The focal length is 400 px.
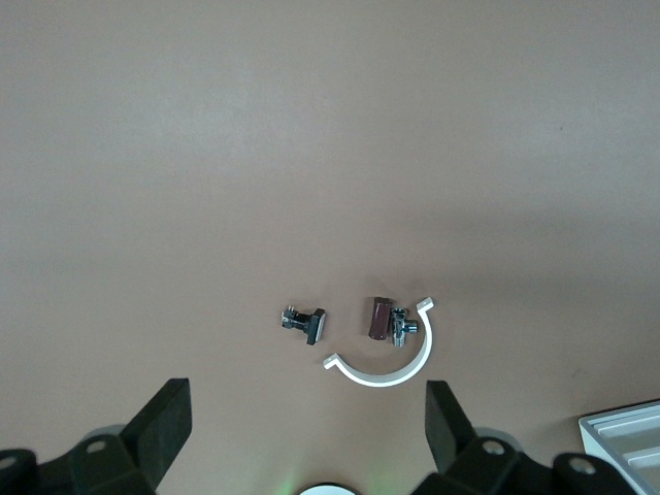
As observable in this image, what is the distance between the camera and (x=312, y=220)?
23.83 inches

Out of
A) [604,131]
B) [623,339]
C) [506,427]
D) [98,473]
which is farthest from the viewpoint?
[506,427]

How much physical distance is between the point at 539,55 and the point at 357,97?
0.25m

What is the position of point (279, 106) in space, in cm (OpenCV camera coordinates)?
(-7.6, -20.8, 57.2)

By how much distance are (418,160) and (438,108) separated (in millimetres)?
76

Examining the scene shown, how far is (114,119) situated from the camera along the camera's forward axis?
587mm

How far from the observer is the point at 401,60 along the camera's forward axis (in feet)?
1.80

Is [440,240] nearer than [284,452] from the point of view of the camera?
Yes

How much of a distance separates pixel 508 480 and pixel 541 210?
0.57 m

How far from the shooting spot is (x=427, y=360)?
64.5 cm

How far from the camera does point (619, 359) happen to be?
24.72 inches

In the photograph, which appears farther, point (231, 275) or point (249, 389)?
point (249, 389)

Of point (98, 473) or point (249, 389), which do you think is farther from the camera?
point (249, 389)

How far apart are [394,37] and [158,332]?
579 millimetres

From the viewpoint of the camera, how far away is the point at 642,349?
2.041ft

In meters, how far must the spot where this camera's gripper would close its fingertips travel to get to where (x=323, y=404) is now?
0.54

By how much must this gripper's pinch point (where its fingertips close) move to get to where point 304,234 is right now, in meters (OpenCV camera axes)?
(-0.033, -0.089, 0.446)

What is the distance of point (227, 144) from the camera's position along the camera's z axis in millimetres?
587

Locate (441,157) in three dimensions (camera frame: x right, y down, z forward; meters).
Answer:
(0.157, -0.137, 0.576)

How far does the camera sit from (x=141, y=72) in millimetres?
571

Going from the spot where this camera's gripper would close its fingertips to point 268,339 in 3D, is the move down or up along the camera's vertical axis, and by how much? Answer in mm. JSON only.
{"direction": "down", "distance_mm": 81}

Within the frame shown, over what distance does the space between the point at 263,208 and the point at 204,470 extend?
488 millimetres

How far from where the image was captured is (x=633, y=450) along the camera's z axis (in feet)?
1.93

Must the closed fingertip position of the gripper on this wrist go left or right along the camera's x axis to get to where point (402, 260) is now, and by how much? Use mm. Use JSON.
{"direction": "right", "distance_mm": 116}

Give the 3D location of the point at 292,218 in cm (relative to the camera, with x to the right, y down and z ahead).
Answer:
(-6.2, -5.1, 60.6)

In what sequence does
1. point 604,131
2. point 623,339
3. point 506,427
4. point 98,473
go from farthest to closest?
1. point 506,427
2. point 623,339
3. point 604,131
4. point 98,473

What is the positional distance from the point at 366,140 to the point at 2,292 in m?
0.64
